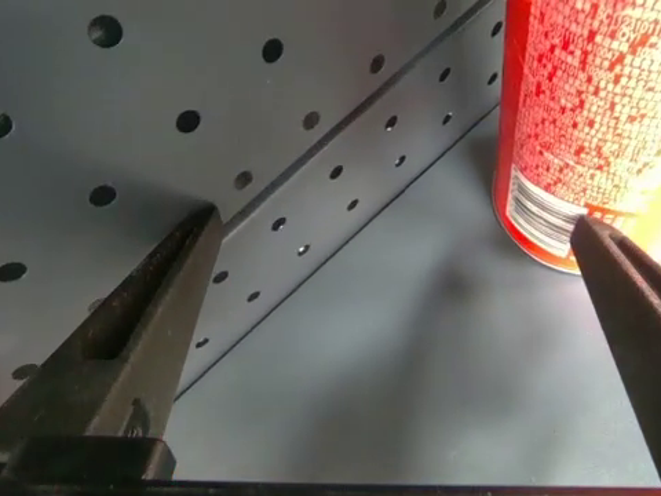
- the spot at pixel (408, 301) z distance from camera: 167 millimetres
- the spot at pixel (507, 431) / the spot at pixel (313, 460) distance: 66 millimetres
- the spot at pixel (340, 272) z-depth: 179 millimetres
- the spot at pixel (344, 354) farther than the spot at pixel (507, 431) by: 24 millimetres
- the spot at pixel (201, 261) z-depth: 113 millimetres
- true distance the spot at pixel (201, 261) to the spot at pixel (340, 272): 75 millimetres
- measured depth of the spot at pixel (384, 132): 149 millimetres
